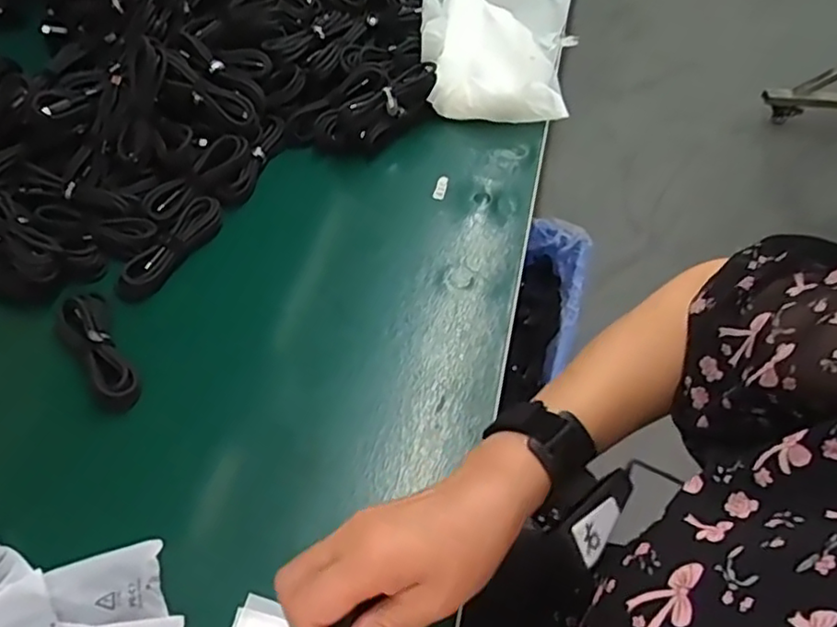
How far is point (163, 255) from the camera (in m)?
0.526
